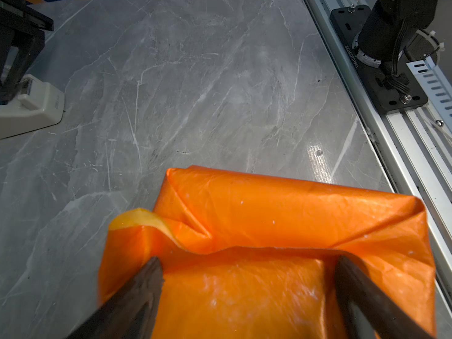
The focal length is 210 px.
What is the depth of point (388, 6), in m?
0.23
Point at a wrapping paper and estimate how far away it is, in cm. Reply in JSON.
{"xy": [247, 237], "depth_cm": 10.5}
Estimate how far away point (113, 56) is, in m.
0.33
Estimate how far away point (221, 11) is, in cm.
36.7
